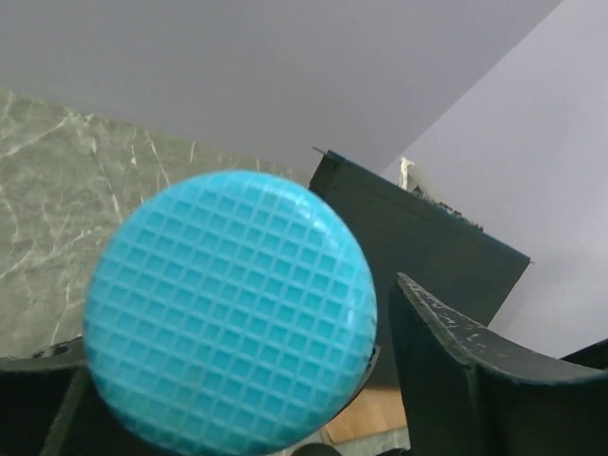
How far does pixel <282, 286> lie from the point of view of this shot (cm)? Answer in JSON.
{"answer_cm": 7}
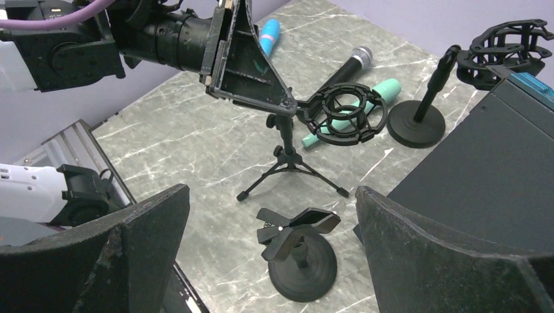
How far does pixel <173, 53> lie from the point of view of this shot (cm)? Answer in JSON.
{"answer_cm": 29}
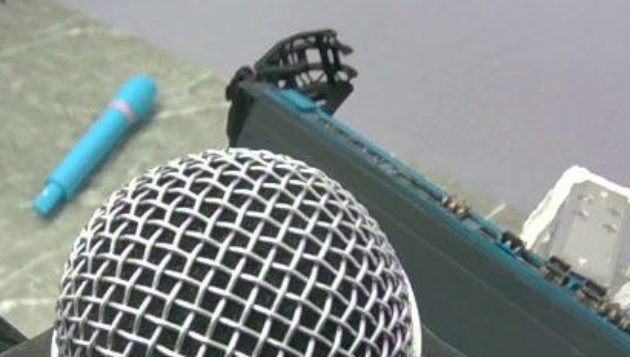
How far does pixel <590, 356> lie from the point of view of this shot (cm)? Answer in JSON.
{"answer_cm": 37}
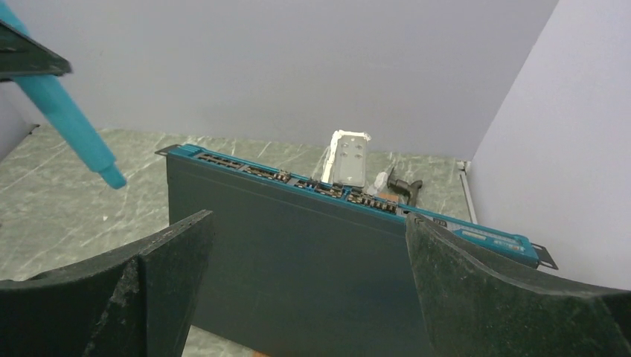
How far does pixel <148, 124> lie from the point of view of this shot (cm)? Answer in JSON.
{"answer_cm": 84}
